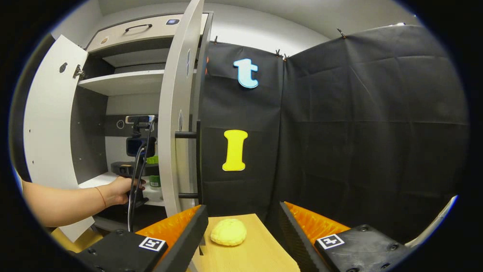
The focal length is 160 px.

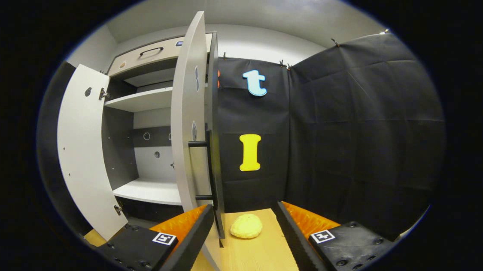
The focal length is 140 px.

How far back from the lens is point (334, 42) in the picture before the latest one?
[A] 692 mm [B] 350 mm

[A]

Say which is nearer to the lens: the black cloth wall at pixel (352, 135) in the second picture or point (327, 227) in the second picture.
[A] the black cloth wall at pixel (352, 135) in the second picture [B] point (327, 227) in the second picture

[B]

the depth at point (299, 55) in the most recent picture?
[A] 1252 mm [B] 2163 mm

[A]

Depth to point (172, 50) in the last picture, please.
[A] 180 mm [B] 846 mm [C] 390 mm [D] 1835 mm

[C]

